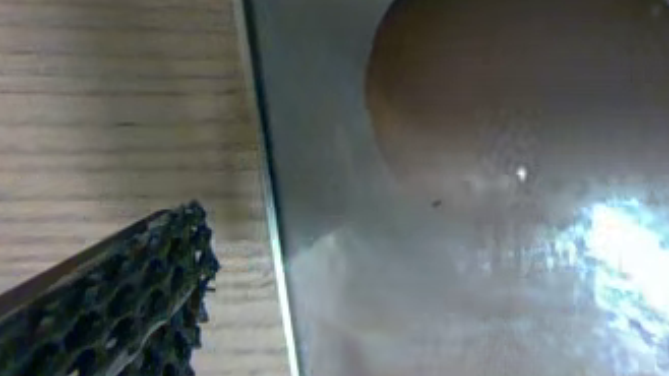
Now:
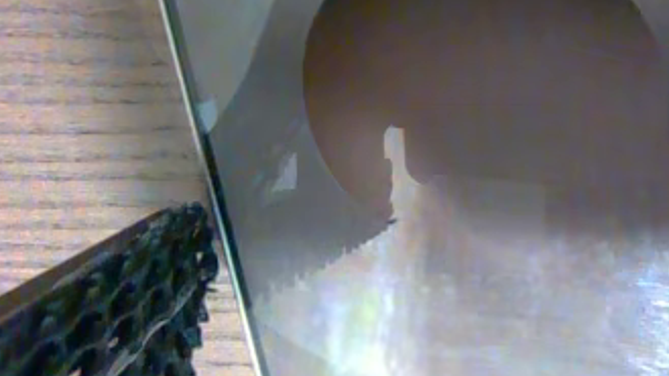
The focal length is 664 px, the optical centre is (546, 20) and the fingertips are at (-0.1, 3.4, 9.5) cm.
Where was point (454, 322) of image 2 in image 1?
[487, 296]
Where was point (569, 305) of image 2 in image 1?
[594, 277]
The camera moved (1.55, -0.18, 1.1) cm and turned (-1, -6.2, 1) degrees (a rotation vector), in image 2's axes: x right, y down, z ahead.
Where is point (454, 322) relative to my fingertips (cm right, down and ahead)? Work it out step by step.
Match in image 1: (487, 296)
Lens distortion: small
With the camera's turn undone = (487, 296) rotated by (1, 6.2, -1) degrees = (564, 282)
Shift in x = 564 − 454 = 110 px
Pixels from centre = 564 − 546 = 18 px
Depth = (focal length × move right − pixels from centre × move ahead) ÷ shift = (664 × 1.55 − 18 × 1.1) ÷ 110 = (1029.2 − 19.8) ÷ 110 = 1009.4 ÷ 110 = 9.2 cm
Right of the camera = (x − centre x) × depth ÷ focal length = (454 − 546) × 9.2 ÷ 664 = -1.3 cm
Down from the camera = (y − centre y) × depth ÷ focal length = (322 − 20) × 9.2 ÷ 664 = 4.2 cm
Offset = (right, down, depth) − fingertips = (-1.3, 4.2, 9.2) − (-0.1, 3.4, 9.5) = (-1.2, 0.8, -0.3) cm
Between the fingers? yes
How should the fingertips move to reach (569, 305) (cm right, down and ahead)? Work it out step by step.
Match in image 1: (594, 277)
Lens distortion: small
With the camera's turn undone = (594, 277) rotated by (1, 6.2, -1) degrees = (671, 266)
Shift in x = 671 − 569 = 102 px
Pixels from centre = 671 − 546 = 125 px
Depth = (focal length × move right − pixels from centre × move ahead) ÷ shift = (664 × 1.55 − 125 × 1.1) ÷ 102 = (1029.2 − 137.5) ÷ 102 = 891.7 ÷ 102 = 8.7 cm
Right of the camera = (x − centre x) × depth ÷ focal length = (569 − 546) × 8.7 ÷ 664 = 0.3 cm
Down from the camera = (y − centre y) × depth ÷ focal length = (305 − 20) × 8.7 ÷ 664 = 3.7 cm
Offset = (right, down, depth) − fingertips = (0.3, 3.7, 8.7) − (-0.1, 3.4, 9.5) = (0.4, 0.3, -0.8) cm
Between the fingers? yes
